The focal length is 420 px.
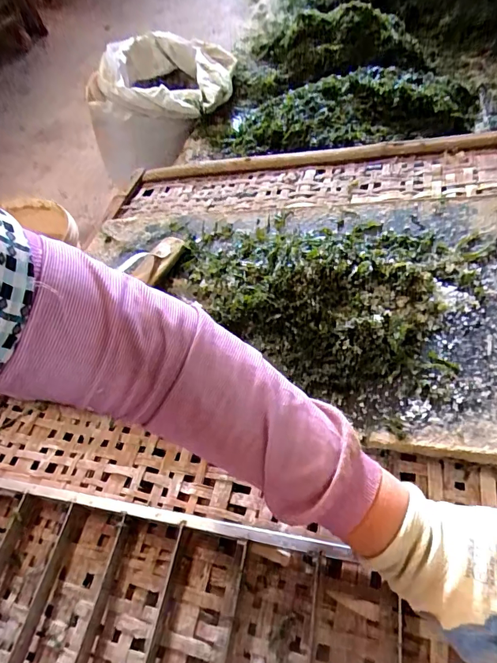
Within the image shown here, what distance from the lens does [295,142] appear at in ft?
2.93

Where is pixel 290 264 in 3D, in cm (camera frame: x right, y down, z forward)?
(4.8, -7.6, 48.0)

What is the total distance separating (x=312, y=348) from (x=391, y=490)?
17.8cm

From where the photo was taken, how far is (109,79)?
1.03 meters

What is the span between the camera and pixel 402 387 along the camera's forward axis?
1.353 ft

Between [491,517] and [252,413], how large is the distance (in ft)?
0.61

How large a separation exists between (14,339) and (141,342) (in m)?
0.07

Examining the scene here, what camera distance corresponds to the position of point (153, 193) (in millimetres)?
831

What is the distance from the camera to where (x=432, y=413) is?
390 mm

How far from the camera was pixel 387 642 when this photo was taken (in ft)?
1.04

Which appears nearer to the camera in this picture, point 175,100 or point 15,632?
point 15,632

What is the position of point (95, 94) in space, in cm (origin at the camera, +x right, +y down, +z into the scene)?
(-38.7, -60.1, 106.5)

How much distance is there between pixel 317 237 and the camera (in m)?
0.52

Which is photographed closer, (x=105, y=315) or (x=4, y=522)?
(x=105, y=315)

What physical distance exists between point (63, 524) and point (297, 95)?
96.9 centimetres

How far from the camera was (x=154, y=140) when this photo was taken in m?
1.04

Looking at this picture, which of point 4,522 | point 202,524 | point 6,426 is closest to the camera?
point 202,524

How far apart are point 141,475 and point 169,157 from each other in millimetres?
829

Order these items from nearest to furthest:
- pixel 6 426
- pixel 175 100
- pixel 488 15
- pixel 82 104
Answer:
pixel 6 426
pixel 175 100
pixel 488 15
pixel 82 104

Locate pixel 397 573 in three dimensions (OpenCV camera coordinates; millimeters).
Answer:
(103, 168, 291)

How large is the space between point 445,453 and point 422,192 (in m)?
0.39

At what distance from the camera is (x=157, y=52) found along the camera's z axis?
1.16 meters

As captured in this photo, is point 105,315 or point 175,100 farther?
point 175,100
